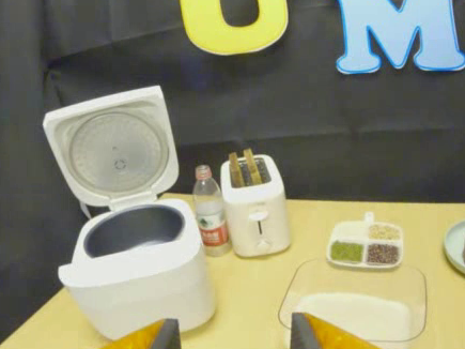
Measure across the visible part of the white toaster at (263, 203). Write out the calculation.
Actual size ≈ 13.9 cm
Endpoints: (225, 211), (285, 200)
Apparent size = √((285 - 225)² + (211 - 200)²) = 61 px
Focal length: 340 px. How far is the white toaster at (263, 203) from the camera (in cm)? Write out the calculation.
Depth = focal length · actual size / apparent size = 340 · 13.9 / 61 = 77.5 cm
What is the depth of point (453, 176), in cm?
91.1
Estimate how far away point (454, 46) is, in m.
0.748
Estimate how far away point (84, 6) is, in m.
1.049
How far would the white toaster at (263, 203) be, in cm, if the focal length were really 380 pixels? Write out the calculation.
Depth = focal length · actual size / apparent size = 380 · 13.9 / 61 = 86.6 cm
